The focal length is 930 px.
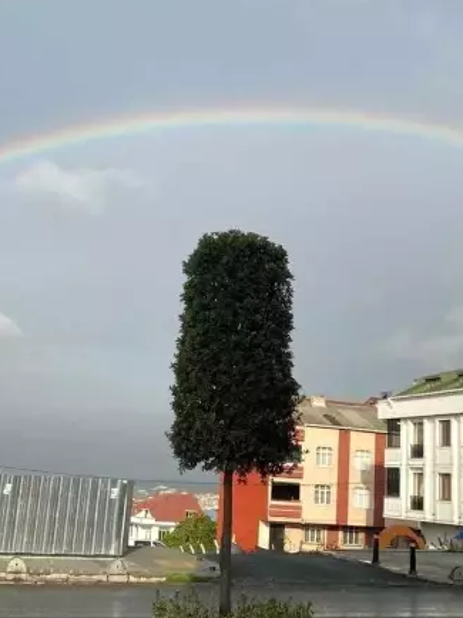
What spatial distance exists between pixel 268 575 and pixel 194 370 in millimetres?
17600

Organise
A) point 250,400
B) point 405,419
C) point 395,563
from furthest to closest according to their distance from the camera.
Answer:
point 405,419 → point 395,563 → point 250,400

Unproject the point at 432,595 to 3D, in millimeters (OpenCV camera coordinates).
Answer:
(5223, 7460, 24696)

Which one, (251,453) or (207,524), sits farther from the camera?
(207,524)

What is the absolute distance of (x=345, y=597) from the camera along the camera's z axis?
23311 millimetres

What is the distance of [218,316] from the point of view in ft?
39.8

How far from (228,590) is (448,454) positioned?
63.6 meters

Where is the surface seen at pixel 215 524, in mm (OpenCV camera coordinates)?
(-1247, 17112, 74871)

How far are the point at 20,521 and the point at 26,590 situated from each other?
7.41 meters

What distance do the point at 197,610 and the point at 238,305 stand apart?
12.3 ft

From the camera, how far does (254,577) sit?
2778 centimetres

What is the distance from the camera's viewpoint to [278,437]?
12.4 m

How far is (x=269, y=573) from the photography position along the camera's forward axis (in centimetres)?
2891

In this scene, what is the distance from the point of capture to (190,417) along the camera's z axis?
12.3 metres

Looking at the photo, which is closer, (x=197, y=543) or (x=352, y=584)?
(x=352, y=584)

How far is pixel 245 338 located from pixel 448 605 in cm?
1257

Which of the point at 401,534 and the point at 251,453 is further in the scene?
the point at 401,534

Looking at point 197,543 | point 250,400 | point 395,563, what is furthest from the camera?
point 197,543

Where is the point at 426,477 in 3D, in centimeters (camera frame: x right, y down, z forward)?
(1548, 1338, 7479)

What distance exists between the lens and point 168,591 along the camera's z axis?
24049 mm

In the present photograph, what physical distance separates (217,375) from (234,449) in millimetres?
986

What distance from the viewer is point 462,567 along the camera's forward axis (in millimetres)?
30552

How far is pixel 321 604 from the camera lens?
2108cm
